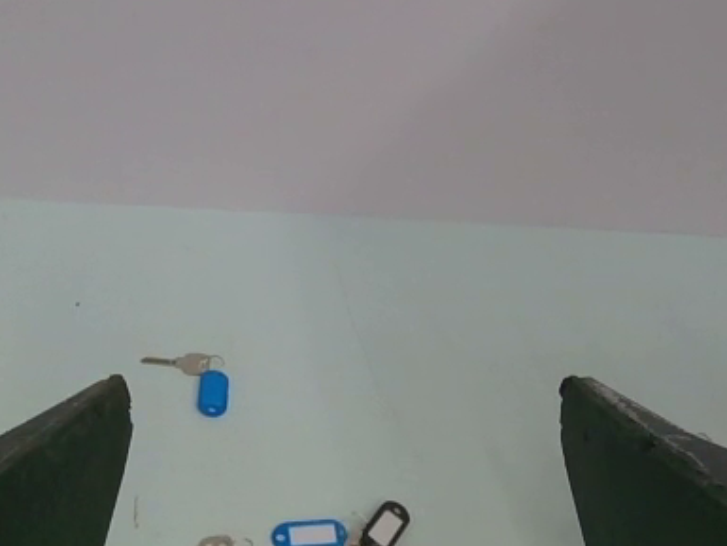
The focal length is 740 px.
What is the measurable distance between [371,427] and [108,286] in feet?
0.880

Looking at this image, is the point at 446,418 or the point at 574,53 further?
the point at 574,53

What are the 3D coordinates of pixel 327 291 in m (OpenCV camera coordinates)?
(-0.034, 0.018, 0.696)

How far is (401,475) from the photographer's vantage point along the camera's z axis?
0.527 meters

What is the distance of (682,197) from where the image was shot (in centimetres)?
88.6

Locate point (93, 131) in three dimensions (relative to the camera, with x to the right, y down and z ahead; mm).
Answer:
(-259, -135, 708)

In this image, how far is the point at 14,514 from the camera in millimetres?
96

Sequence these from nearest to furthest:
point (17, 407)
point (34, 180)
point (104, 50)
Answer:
point (17, 407), point (104, 50), point (34, 180)

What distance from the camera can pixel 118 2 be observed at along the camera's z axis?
2.120ft

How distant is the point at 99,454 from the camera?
128 millimetres

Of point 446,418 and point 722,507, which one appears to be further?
point 446,418

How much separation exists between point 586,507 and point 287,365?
1.581 feet

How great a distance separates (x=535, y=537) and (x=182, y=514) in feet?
0.788

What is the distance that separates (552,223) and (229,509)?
54.8 cm

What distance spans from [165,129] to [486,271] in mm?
353

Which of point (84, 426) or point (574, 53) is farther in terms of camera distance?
point (574, 53)

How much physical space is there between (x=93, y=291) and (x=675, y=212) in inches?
26.37

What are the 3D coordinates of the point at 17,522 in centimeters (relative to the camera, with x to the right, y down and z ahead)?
(-4.7, 3.4, 9.7)

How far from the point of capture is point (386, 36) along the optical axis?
70.8cm

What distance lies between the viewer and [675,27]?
75.6 centimetres

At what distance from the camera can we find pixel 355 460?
53.1cm

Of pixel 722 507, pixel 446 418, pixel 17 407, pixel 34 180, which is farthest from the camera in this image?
pixel 34 180

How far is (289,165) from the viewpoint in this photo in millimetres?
767
